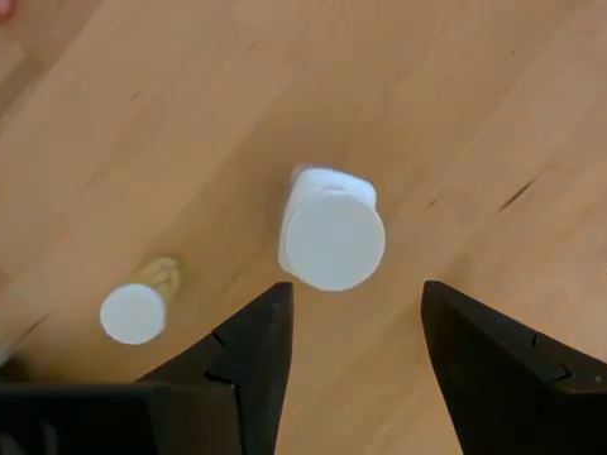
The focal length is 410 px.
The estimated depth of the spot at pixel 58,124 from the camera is 22cm.
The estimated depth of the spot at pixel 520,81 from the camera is 23cm.
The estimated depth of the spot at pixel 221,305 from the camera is 25cm.
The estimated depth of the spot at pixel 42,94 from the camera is 21cm.
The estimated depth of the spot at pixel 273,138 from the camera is 23cm.
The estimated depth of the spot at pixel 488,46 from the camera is 22cm.
